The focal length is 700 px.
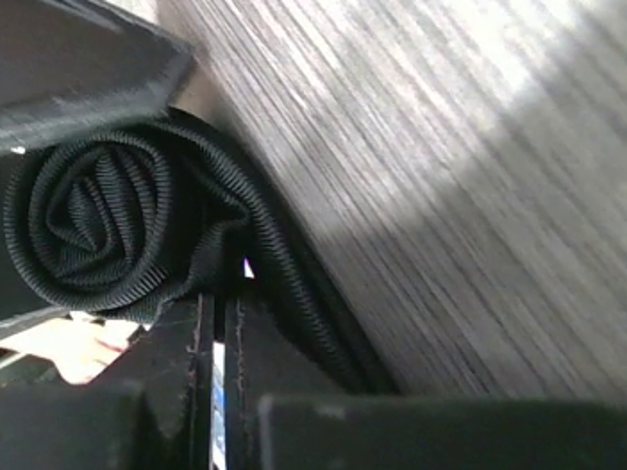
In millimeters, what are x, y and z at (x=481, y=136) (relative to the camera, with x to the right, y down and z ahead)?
(14, -9, 62)

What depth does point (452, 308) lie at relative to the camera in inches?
3.30

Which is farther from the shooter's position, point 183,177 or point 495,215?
point 183,177

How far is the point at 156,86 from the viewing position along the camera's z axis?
0.111 metres

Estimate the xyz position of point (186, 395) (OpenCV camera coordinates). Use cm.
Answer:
(-1.5, 1.9, 8.3)

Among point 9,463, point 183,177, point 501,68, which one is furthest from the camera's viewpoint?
point 183,177

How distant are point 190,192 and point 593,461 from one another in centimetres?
10.0

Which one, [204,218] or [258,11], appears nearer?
[258,11]

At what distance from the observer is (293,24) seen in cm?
8.3

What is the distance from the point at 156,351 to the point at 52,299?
0.127 ft

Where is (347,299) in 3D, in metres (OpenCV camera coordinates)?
(0.005, 0.010, 0.116)

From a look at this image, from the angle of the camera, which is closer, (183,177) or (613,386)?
(613,386)

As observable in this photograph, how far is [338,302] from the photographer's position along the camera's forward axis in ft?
0.383

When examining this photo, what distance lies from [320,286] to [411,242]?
3.6 centimetres

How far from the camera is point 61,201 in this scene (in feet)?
0.428

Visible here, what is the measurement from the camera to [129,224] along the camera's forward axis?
4.93 inches

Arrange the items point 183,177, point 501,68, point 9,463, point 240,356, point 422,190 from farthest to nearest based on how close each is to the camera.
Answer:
point 183,177
point 240,356
point 422,190
point 501,68
point 9,463

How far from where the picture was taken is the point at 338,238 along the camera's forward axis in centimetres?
10.6

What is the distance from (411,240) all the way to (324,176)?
2.0 centimetres

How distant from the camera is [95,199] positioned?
0.423ft

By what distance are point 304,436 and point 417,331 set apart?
0.060m

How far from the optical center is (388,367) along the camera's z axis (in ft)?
0.377

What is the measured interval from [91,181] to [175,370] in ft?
0.173
